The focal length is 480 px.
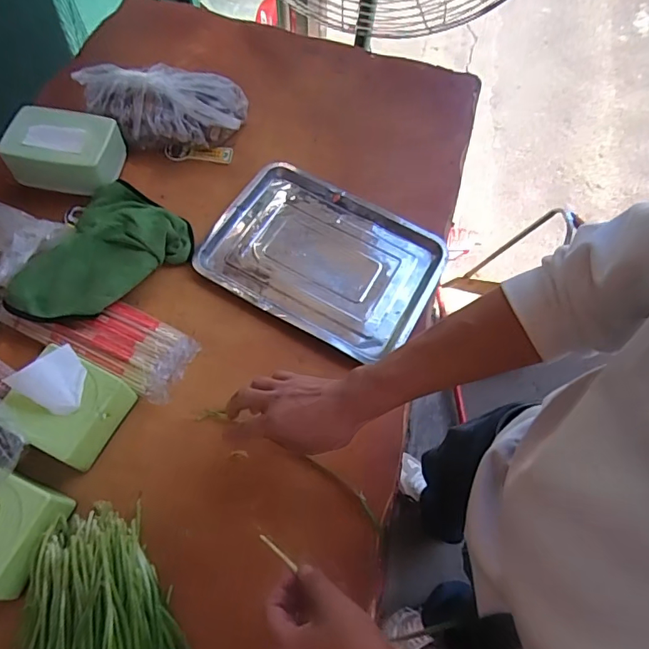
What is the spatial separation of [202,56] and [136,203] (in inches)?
16.56

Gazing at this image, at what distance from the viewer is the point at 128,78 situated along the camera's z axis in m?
0.78

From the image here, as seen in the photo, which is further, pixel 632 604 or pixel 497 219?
pixel 497 219

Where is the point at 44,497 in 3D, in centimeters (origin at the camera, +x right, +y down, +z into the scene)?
(-29.8, 18.4, 51.3)

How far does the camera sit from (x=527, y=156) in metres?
1.88

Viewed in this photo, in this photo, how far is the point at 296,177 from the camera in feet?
2.66

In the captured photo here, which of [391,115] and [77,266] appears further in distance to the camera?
[391,115]

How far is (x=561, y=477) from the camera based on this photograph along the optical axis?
1.171 ft

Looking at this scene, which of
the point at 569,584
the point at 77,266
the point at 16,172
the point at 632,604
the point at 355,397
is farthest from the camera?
the point at 16,172

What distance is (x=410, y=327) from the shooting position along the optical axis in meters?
0.69

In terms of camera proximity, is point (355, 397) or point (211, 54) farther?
point (211, 54)

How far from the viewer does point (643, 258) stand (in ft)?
1.12

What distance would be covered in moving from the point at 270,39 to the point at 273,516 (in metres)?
0.87

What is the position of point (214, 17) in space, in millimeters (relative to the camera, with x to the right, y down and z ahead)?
(-230, -643, 1003)

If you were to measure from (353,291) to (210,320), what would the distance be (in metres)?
0.22

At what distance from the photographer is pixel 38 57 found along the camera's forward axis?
1010 mm

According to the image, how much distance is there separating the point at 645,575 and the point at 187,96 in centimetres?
82.9

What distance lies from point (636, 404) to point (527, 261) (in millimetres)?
1469

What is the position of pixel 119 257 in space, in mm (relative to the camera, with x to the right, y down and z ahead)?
(-289, -95, 678)

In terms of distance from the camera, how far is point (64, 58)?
1.07 meters

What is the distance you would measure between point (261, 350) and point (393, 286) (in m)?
0.23

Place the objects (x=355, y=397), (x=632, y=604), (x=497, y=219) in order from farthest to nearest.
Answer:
1. (x=497, y=219)
2. (x=355, y=397)
3. (x=632, y=604)

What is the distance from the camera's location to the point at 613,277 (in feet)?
1.20
